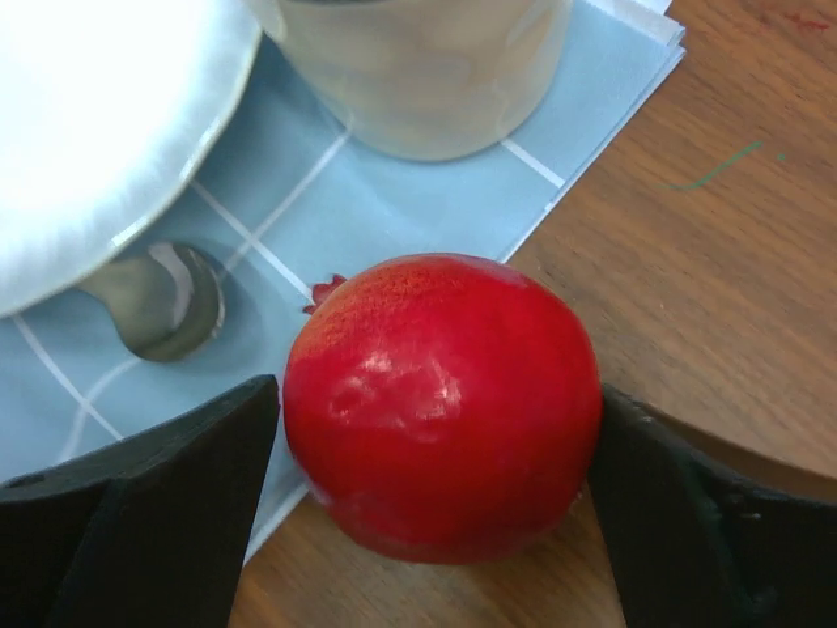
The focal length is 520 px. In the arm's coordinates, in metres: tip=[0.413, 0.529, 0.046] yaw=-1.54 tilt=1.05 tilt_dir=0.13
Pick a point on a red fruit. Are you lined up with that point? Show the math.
Red fruit: at (442, 393)
Where the gripper would land if it went straight down: (424, 384)
Error right in the image ~ 0.012 m
Error up in the image ~ -0.004 m
Image right, in the arm's axes = (cos(yaw), sin(yaw)) = (cos(-1.54), sin(-1.54)) = (0.031, -1.000)
Image up, in the arm's axes = (-sin(yaw), cos(yaw)) = (1.000, 0.031)
Move = error right * image right + error up * image up = 0.012 * (0.031, -1.000) + (-0.004) * (1.000, 0.031) = (-0.004, -0.012) m
New position = tip + move = (0.413, 0.529) + (-0.004, -0.012) = (0.409, 0.517) m
Distance to move = sqrt((-0.004)**2 + (-0.012)**2) = 0.013 m
Lined up (within 0.02 m)? 0.013 < 0.02, so yes
